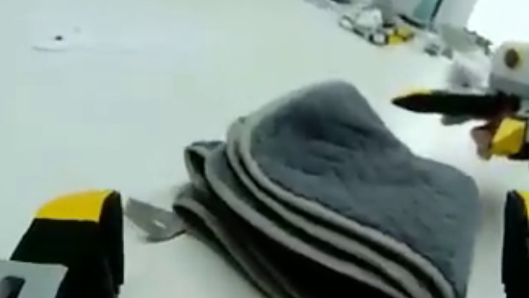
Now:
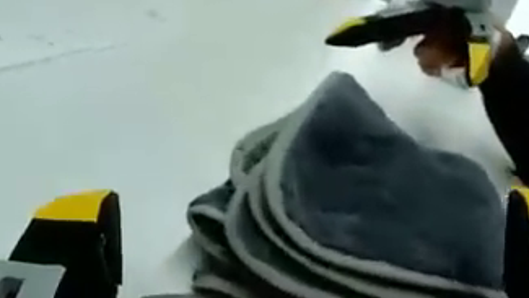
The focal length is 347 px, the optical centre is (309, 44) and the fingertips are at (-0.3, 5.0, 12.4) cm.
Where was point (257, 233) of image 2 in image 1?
[229, 168]
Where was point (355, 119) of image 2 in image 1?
[337, 110]
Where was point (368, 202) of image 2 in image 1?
[331, 171]
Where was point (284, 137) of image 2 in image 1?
[269, 108]
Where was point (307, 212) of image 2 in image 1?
[271, 161]
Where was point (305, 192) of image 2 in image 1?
[277, 151]
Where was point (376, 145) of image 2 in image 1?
[353, 133]
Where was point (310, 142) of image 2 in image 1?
[290, 117]
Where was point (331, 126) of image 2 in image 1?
[312, 109]
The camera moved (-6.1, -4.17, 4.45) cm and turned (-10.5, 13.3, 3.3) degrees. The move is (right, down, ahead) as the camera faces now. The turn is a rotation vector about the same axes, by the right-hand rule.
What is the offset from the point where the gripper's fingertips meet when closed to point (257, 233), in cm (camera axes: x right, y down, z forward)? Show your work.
In image 1: (229, 168)
Lens distortion: too large to triangulate
Depth by eye ~ 13.0 cm
Right of the camera ~ -2.2 cm
Down from the camera ~ 8.0 cm
From the fingertips = (right, down, depth) - fingertips = (-2.2, 8.0, 13.0) - (-0.3, 5.0, 12.4) = (-1.9, 3.0, 0.6) cm
Between the fingers? no
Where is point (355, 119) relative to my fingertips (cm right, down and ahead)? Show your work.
In image 1: (337, 110)
Lens distortion: small
Corrected for the turn = (337, 110) rotated by (10.5, -13.3, -3.3) degrees = (258, 46)
Shift in x = 258 - 355 = -97 px
Pixels from centre = 258 - 309 = -51 px
Depth = (focal length * move right - pixels from centre * move ahead) / shift = (347 * (-6.1) - (-51) * 4.45) / (-97) = (-2116.7 - (-226.95)) / (-97) = -1889.75 / (-97) = 19.5 cm
Right of the camera = (x - centre x) * depth / focal length = (355 - 309) * 19.5 / 347 = 2.6 cm
Down from the camera = (y - centre y) * depth / focal length = (119 - 44) * 19.5 / 347 = 4.2 cm
From the fingertips = (right, down, depth) - fingertips = (2.6, 4.2, 19.5) - (-0.3, 5.0, 12.4) = (2.9, -0.8, 7.1) cm
Between the fingers? no
